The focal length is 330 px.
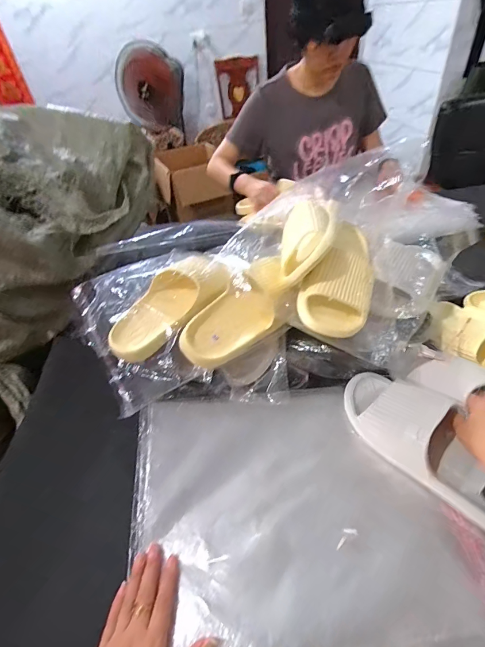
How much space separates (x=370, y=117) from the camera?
1.120 m

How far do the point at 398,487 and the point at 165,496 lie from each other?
294 millimetres

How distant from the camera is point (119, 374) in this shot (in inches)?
20.45

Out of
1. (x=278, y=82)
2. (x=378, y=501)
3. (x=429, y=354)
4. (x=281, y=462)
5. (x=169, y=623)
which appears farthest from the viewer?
(x=278, y=82)

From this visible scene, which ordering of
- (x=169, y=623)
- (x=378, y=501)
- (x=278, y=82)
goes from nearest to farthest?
(x=169, y=623)
(x=378, y=501)
(x=278, y=82)

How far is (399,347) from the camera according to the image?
1.724 ft

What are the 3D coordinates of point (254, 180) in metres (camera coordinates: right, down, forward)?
(0.035, -0.419, 0.982)

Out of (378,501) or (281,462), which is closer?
(378,501)

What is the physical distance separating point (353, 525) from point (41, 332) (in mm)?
680

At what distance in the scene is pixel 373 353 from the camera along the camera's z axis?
0.449 metres

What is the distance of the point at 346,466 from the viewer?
441 mm

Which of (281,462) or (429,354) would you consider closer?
(281,462)

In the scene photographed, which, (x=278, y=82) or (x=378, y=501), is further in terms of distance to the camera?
(x=278, y=82)

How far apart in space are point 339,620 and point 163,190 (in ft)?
7.014

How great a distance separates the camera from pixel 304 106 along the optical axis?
3.460 ft

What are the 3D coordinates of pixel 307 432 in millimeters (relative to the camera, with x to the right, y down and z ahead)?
(93, 156, 478)

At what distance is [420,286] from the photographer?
0.559 meters

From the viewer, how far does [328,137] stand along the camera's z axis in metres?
1.105

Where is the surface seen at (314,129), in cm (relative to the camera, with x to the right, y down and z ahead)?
(23.6, -63.5, 109.7)

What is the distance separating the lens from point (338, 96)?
1052 mm

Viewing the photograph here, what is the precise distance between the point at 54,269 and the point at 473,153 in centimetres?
174.2

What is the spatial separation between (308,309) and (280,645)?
370 mm

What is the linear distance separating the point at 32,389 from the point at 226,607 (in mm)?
514
